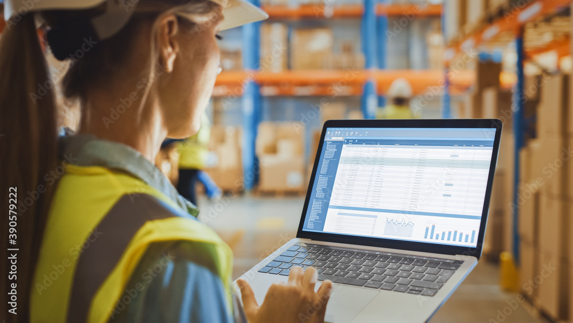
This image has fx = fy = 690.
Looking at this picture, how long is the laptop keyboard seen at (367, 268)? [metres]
roughly 0.273 metres
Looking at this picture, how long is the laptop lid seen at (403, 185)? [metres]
roughly 0.279 metres
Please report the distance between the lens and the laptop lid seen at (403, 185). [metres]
roughly 1.025 metres
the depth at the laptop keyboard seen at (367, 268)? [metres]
roughly 0.988 metres
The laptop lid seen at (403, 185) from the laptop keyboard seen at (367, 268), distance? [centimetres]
roughly 13.7 centimetres
